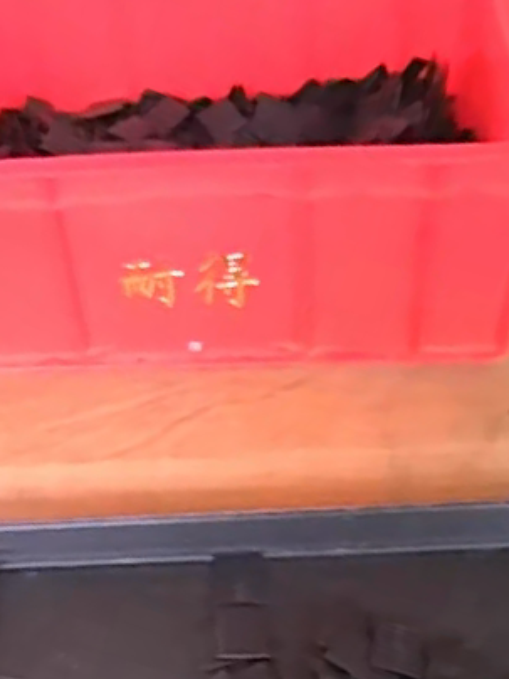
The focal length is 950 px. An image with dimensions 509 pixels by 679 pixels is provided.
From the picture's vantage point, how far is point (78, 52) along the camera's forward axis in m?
0.767

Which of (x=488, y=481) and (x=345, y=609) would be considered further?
(x=488, y=481)

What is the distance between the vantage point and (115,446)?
0.565 meters

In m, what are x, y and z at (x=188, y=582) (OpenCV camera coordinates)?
(-0.034, 0.126, 0.481)

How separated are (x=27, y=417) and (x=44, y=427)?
0.013 metres

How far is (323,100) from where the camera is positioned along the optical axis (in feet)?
2.488

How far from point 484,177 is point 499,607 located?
22.2 centimetres

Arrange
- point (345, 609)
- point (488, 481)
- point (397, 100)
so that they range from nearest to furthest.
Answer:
point (345, 609), point (488, 481), point (397, 100)

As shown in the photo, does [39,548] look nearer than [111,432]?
Yes

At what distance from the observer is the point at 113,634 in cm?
45.6

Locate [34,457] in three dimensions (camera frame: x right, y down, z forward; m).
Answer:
(-0.132, 0.071, 0.559)

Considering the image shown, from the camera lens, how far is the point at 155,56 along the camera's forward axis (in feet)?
2.539

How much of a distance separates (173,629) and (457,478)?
186mm

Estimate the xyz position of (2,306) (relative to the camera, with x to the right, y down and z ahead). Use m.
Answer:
(-0.154, -0.019, 0.584)

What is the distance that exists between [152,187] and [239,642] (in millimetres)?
247

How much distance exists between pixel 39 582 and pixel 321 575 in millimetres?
146

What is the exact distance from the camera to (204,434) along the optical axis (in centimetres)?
56.9

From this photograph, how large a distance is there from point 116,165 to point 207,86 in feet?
0.921

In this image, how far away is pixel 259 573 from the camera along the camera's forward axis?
0.483 metres

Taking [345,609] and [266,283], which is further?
[266,283]

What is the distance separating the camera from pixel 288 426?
0.570m

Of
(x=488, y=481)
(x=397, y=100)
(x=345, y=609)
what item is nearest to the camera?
(x=345, y=609)

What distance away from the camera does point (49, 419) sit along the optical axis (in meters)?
0.581
